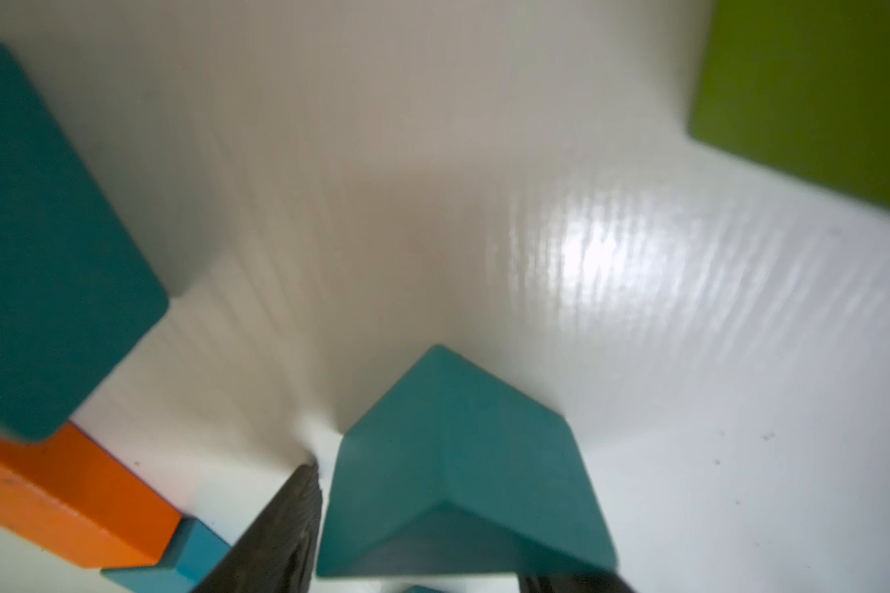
Looking at this photo, what's the depth of the small teal block at (196, 550)? Reply in plain English.
Estimated at 0.114 m.
Is the small teal block at (196, 550) left or right of the gripper, and by how much? Reply in plain English.
Roughly 0.076 m to the left for the small teal block at (196, 550).
How distant is the orange bar from the gripper fingertips? Reply in plain English.
About 0.091 m from the orange bar.
